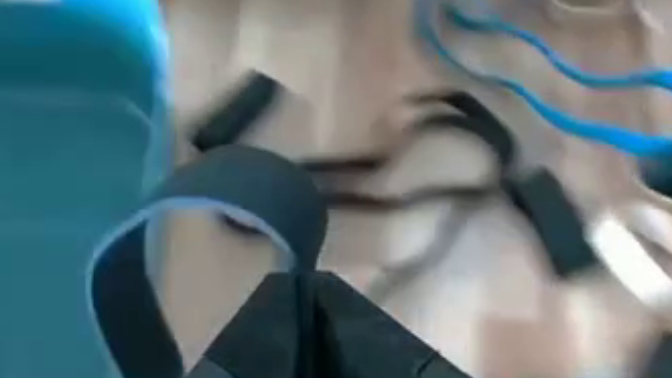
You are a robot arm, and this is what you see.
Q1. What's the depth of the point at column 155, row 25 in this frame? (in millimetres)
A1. The point at column 155, row 25 is at a depth of 258 mm.

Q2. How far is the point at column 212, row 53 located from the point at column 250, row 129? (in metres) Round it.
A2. In the real scene, the point at column 212, row 53 and the point at column 250, row 129 are separated by 0.06 m, point to point.

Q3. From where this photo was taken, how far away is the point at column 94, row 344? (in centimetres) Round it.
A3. The camera sees the point at column 94, row 344 at a depth of 32 cm.

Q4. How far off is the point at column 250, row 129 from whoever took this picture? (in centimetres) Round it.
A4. Relative to the camera, the point at column 250, row 129 sits at a depth of 35 cm.

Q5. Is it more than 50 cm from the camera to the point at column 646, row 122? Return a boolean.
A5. False

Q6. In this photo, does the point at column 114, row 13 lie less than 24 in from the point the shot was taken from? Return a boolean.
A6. True

